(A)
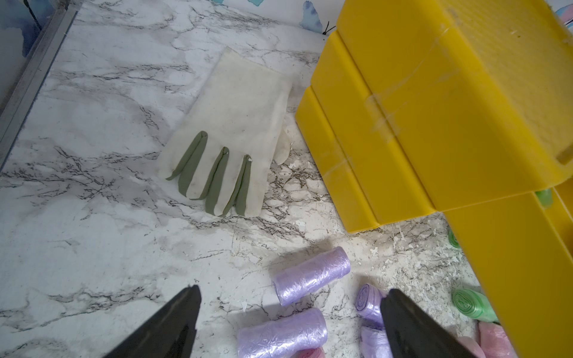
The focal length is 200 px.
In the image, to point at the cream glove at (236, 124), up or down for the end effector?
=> Up
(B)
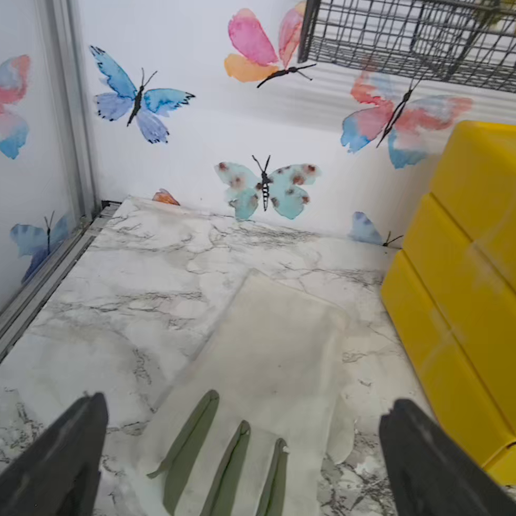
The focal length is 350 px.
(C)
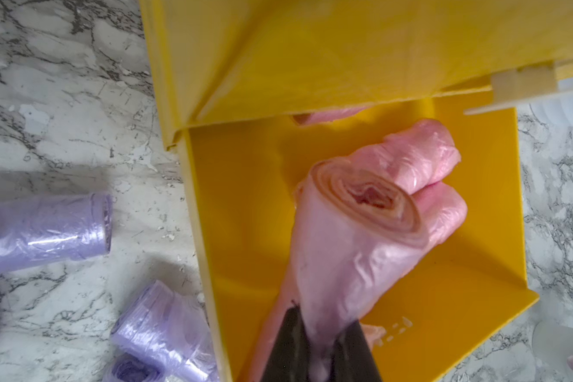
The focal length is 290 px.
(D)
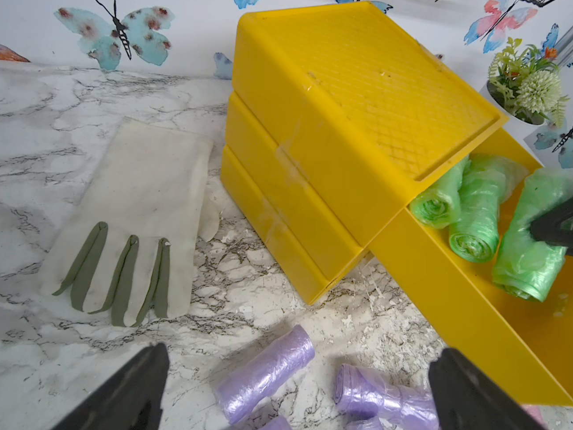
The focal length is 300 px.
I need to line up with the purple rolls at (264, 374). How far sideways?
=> Left: 31 mm
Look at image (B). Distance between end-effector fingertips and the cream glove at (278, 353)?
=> 288 mm
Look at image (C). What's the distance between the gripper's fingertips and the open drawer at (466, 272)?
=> 145 mm
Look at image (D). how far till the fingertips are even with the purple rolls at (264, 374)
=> 117 mm
